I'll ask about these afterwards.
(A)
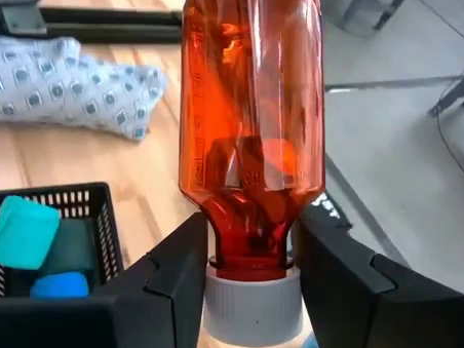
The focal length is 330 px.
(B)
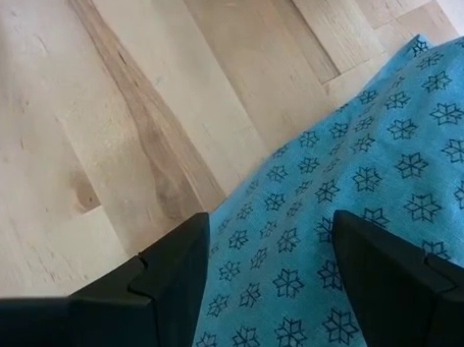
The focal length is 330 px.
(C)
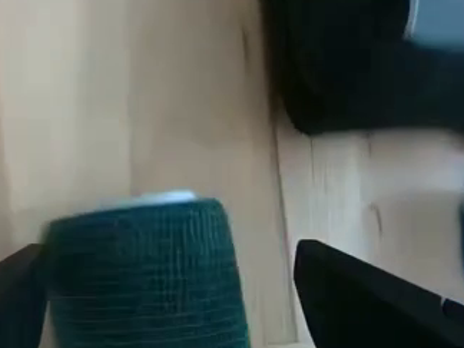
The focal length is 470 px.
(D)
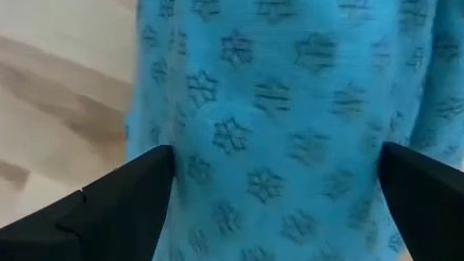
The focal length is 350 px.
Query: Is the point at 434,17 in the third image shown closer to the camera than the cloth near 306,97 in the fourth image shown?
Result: No.
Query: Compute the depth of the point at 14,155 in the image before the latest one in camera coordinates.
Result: 14cm.
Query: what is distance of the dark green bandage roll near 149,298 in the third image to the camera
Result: 10cm.
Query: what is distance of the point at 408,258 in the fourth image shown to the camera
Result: 18cm.
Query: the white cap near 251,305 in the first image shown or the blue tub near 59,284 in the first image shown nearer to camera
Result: The white cap.
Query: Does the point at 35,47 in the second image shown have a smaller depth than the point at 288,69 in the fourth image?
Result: No.
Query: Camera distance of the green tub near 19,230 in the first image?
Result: 27cm.
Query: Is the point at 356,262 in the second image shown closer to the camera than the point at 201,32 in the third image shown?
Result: Yes.
